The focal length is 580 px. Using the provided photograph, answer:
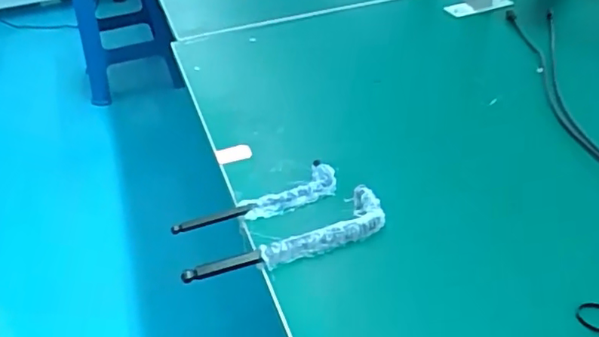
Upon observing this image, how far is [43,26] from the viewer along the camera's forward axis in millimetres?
2570

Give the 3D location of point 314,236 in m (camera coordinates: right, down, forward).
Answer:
(0.013, 0.056, 0.469)

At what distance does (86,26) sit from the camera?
7.025 feet

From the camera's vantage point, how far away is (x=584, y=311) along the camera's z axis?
16.07 inches

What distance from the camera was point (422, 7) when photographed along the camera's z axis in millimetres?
873

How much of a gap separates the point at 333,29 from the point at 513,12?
25.6cm

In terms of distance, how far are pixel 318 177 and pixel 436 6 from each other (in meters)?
0.462

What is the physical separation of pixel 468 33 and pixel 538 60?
11.5cm

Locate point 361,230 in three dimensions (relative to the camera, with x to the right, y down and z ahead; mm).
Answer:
(52, 52, 480)

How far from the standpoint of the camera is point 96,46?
2.119m

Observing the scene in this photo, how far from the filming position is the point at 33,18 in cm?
258.8

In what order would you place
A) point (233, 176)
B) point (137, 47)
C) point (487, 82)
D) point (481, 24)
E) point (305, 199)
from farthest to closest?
point (137, 47) → point (481, 24) → point (487, 82) → point (233, 176) → point (305, 199)

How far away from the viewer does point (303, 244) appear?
46.7 centimetres

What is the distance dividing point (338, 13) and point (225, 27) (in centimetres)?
16.7

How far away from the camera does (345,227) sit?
477mm

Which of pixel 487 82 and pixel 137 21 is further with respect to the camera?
pixel 137 21

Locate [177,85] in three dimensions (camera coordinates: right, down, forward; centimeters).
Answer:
(-45.9, -31.1, 217.0)

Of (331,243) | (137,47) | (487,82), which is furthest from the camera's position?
(137,47)

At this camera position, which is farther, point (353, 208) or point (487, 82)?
point (487, 82)

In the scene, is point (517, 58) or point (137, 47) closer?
point (517, 58)

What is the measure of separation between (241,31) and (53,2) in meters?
2.078

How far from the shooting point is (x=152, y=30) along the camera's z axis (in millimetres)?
2039

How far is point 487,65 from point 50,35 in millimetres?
2352
